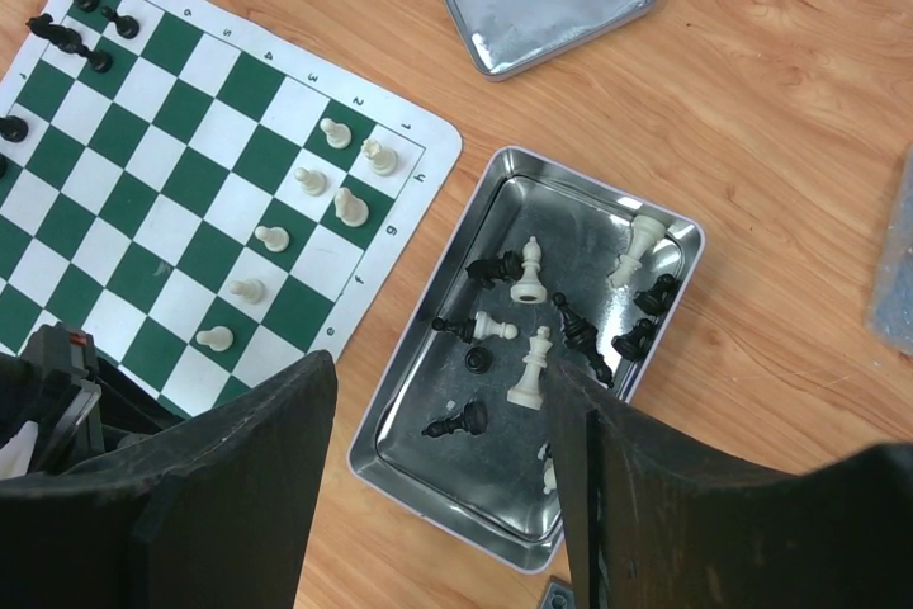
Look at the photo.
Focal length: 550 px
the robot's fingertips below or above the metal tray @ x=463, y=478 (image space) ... above
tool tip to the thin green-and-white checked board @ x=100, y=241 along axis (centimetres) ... 18.7
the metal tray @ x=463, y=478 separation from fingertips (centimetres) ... 18.6
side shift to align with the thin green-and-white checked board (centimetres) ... 24.2 to the left
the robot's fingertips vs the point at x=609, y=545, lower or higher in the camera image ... higher
